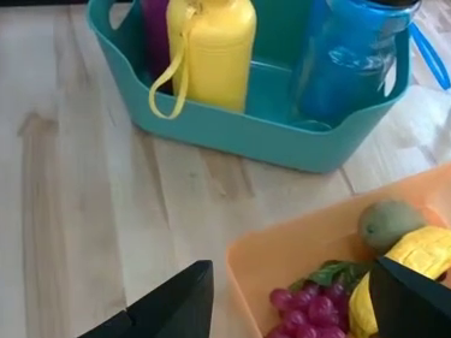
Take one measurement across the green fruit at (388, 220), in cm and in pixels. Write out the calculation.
Real size ≈ 5.1 cm
Opposite edges: (362, 239), (411, 205)
Apparent size = √((411 - 362)² + (239 - 205)²) = 60 px
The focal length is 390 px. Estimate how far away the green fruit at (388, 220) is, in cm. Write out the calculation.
Depth = focal length × real size / apparent size = 390 × 5.1 / 60 = 33.1 cm
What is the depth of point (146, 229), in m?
0.35
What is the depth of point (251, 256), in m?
0.31
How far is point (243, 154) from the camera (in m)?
0.40
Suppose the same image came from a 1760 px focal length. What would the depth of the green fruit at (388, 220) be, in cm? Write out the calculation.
Depth = focal length × real size / apparent size = 1760 × 5.1 / 60 = 149.6 cm
